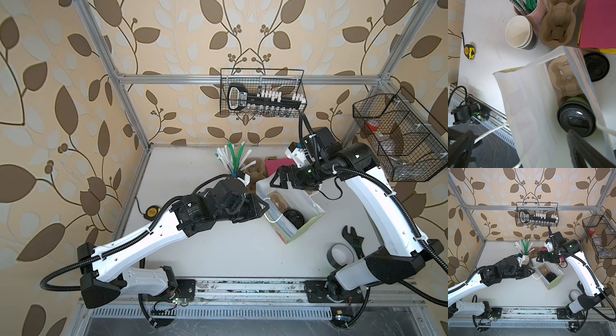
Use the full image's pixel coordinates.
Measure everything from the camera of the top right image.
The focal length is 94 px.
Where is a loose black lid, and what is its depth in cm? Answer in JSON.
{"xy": [597, 69], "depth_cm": 29.4}
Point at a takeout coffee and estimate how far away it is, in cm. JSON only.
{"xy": [576, 117], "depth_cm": 25.4}
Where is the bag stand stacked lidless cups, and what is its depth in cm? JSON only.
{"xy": [519, 33], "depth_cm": 29.9}
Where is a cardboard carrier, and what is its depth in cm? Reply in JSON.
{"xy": [563, 78], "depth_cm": 33.1}
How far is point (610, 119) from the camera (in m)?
0.31
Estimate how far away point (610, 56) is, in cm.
29.5
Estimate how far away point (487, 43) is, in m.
0.52
